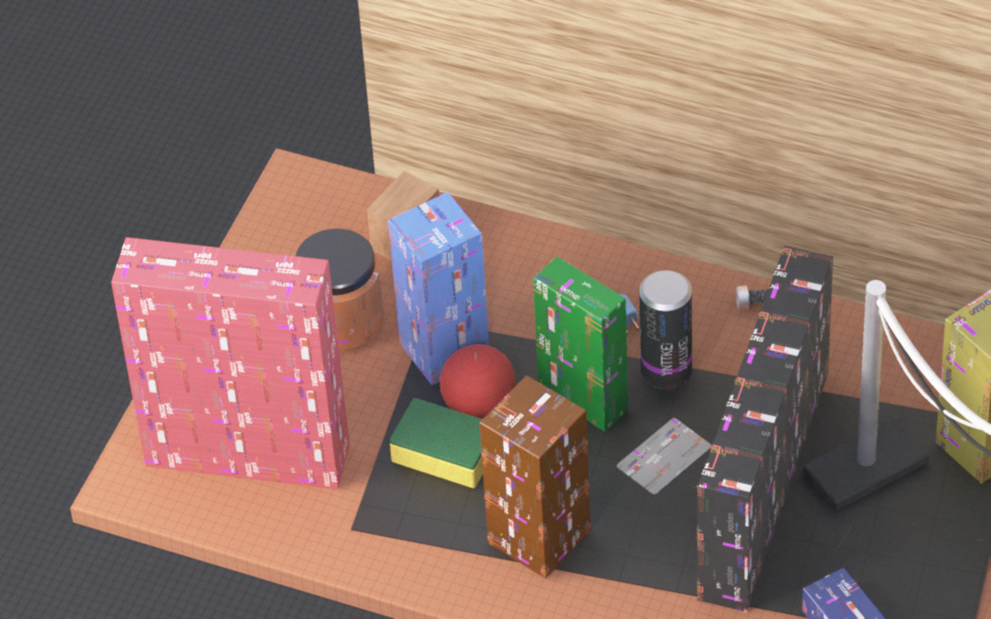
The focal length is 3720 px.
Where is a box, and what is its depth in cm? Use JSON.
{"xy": [233, 361], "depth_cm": 363.4}
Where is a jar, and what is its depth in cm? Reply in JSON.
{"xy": [350, 283], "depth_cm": 380.8}
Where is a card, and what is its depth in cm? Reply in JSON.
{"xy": [663, 456], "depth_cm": 377.3}
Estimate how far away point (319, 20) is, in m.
5.278
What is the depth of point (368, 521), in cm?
373.6
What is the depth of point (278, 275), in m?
3.570
